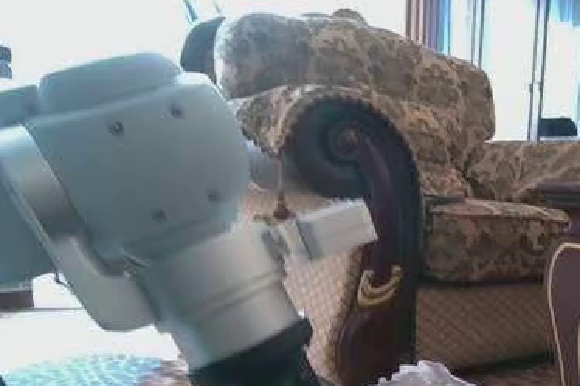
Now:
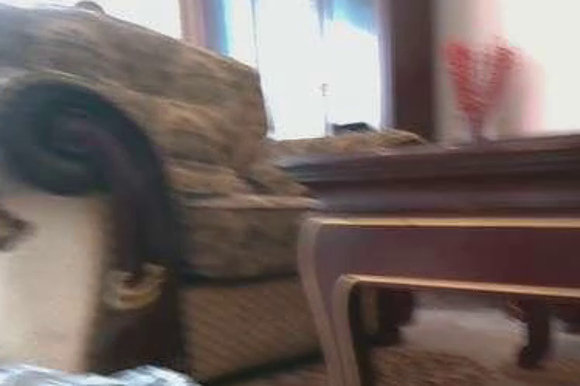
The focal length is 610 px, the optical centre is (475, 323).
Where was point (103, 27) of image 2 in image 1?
[360, 34]
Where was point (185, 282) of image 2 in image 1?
[420, 283]
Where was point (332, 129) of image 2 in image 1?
[538, 124]
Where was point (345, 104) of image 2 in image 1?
[554, 102]
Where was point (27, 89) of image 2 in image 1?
[314, 103]
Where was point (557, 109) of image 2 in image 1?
out of view
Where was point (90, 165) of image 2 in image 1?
[356, 171]
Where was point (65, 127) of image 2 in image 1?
[342, 138]
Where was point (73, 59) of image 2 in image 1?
[335, 65]
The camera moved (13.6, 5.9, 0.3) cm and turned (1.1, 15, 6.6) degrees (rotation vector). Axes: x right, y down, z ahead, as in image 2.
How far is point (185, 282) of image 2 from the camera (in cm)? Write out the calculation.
Same point in image 1: (420, 283)
Lens distortion: small
With the camera's turn undone = (420, 283) rotated by (-1.1, -15, -6.6) degrees = (248, 309)
Disparity in x = 248 - 185 = 63 px
Pixels from centre = 248 - 475 = -227 px
Depth = (focal length × move right - pixels from centre × move ahead) / disparity = (610 × 13.6 - (-227) × 0.3) / 63 = (8296 - (-68.1)) / 63 = 8364.1 / 63 = 132.8 cm
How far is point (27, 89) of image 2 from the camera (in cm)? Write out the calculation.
Same point in image 1: (314, 103)
Lens distortion: too large to triangulate
Depth ≈ 102.2 cm
